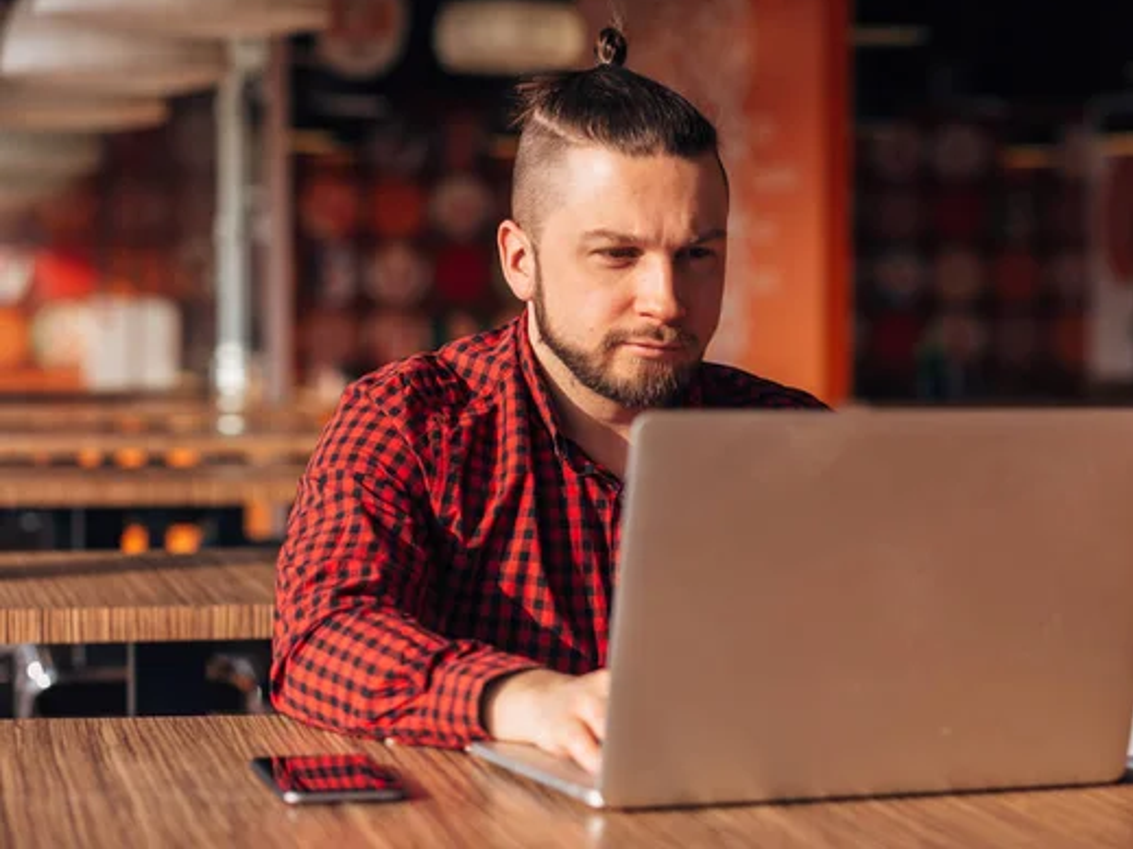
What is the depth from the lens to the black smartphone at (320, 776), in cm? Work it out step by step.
Edge pixels: (260, 779), (400, 779)
True size across the view ≈ 8.8 cm
Size in the image = 400 - 260 = 140 px
Focal length ≈ 2640 px
Depth = focal length · true size / size in the image = 2640 · 8.8 / 140 = 165.9 cm
